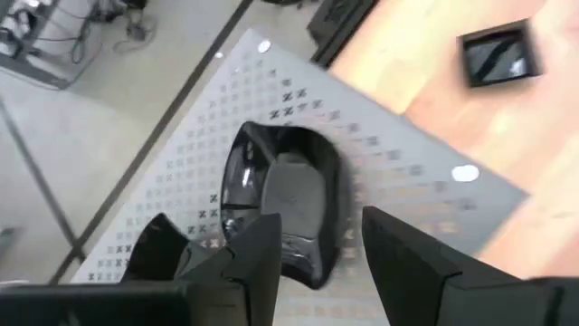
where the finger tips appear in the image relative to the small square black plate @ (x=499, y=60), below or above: below
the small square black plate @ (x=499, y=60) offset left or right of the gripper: right 8.0 in
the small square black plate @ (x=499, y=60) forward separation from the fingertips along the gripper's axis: 8.7 in
